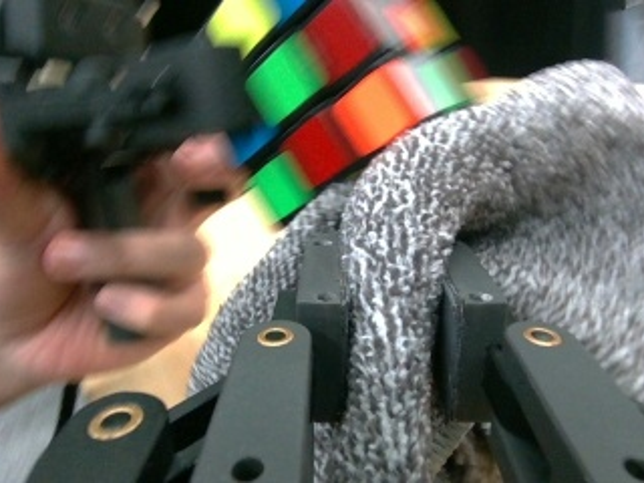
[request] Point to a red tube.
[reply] I can't find the red tube in this picture.
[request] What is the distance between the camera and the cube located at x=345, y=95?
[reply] approx. 100 millimeters
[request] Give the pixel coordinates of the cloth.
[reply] x=526, y=232
